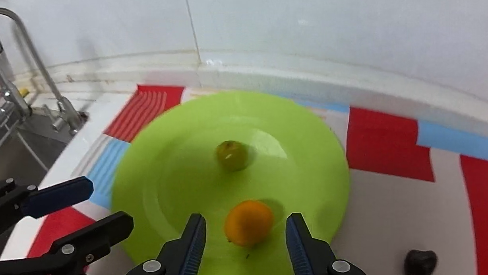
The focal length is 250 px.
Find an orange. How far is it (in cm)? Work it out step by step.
Pixel: (249, 220)
Edges: (237, 245), (259, 201)
Size in pixels = √((259 − 237)² + (245 − 201)²) = 49 px
Physical size ≈ 3.6 cm
Distance from the camera = focal length × physical size ÷ size in pixels = 250 × 3.6 ÷ 49 = 18.4 cm
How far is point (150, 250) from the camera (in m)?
0.176
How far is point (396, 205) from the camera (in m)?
0.192
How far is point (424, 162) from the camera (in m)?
0.216
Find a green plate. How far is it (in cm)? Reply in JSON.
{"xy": [170, 175], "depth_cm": 23.5}
